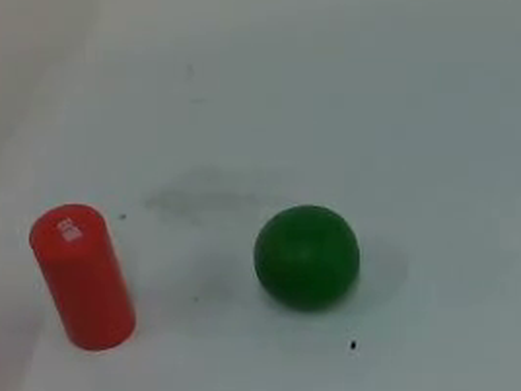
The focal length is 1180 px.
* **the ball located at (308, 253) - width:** 4.5 cm
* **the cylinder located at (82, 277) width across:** 2.8 cm
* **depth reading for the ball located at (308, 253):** 48.7 cm
